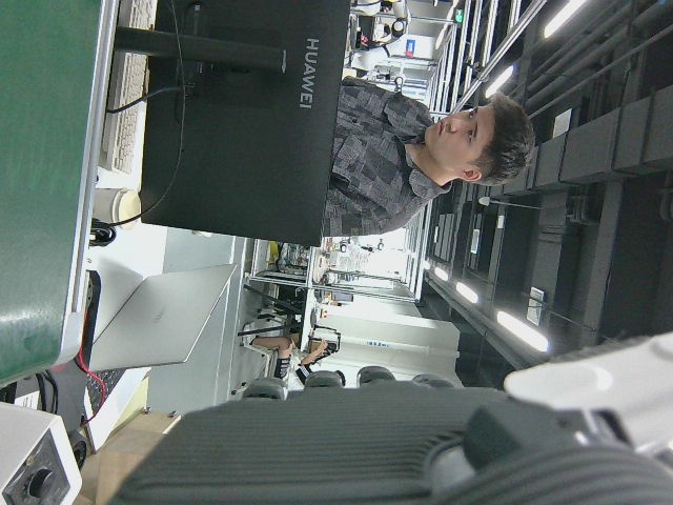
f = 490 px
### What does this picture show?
It is a sideways view of an indoor workspace, with a person behind the back of a monitor, an open laptop, and part of a gripper close to the camera.

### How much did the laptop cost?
I can't tell the laptop's price from the photo.

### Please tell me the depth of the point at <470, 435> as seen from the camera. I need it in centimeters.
Approximately 8.9 centimeters

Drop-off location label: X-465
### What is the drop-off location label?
The drop-off location label is X-465.

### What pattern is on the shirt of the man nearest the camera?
A patchwork of dark and grey squares

